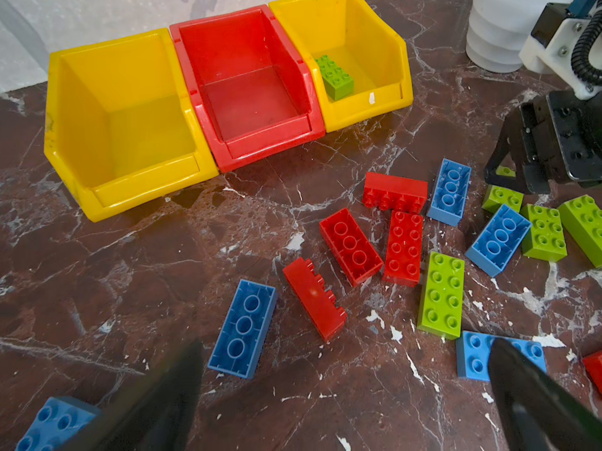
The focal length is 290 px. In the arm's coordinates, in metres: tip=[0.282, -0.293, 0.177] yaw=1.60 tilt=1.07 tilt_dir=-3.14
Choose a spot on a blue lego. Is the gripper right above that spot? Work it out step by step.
Blue lego: pixel (235, 356)
Spot straight below the gripper: (333, 383)
Error right in the image ≈ -0.076 m
Error up in the image ≈ 0.015 m
Image right, in the arm's axes = (cos(yaw), sin(yaw)) = (cos(1.60), sin(1.60)) = (-0.029, 1.000)
Image up, in the arm's axes = (-sin(yaw), cos(yaw)) = (-1.000, -0.029)
Move = error right × image right + error up × image up = -0.076 × (-0.029, 1.000) + 0.015 × (-1.000, -0.029) = (-0.013, -0.076) m
Target = tip + move = (0.282, -0.293) + (-0.013, -0.076) = (0.269, -0.369) m
Distance to move = √((-0.013)² + (-0.076)²) = 0.077 m
Lined up (within 0.02 m)? 0.077 ≥ 0.02, so no
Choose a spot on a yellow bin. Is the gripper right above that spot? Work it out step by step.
Yellow bin: pixel (126, 148)
Spot straight below the gripper: (333, 383)
Error right in the image ≈ -0.250 m
Error up in the image ≈ 0.221 m
Image right, in the arm's axes = (cos(yaw), sin(yaw)) = (cos(1.60), sin(1.60)) = (-0.029, 1.000)
Image up, in the arm's axes = (-sin(yaw), cos(yaw)) = (-1.000, -0.029)
Move = error right × image right + error up × image up = -0.250 × (-0.029, 1.000) + 0.221 × (-1.000, -0.029) = (-0.214, -0.256) m
Target = tip + move = (0.282, -0.293) + (-0.214, -0.256) = (0.068, -0.549) m
Distance to move = √((-0.214)² + (-0.256)²) = 0.334 m
Lined up (within 0.02 m)? 0.334 ≥ 0.02, so no
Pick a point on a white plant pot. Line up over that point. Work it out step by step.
White plant pot: pixel (508, 7)
Spot straight below the gripper: (333, 383)
Error right in the image ≈ 0.209 m
Error up in the image ≈ 0.369 m
Image right, in the arm's axes = (cos(yaw), sin(yaw)) = (cos(1.60), sin(1.60)) = (-0.029, 1.000)
Image up, in the arm's axes = (-sin(yaw), cos(yaw)) = (-1.000, -0.029)
Move = error right × image right + error up × image up = 0.209 × (-0.029, 1.000) + 0.369 × (-1.000, -0.029) = (-0.375, 0.198) m
Target = tip + move = (0.282, -0.293) + (-0.375, 0.198) = (-0.093, -0.095) m
Distance to move = √((-0.375)² + 0.198²) = 0.424 m
Already lined up (within 0.02 m)? 0.424 ≥ 0.02, so no
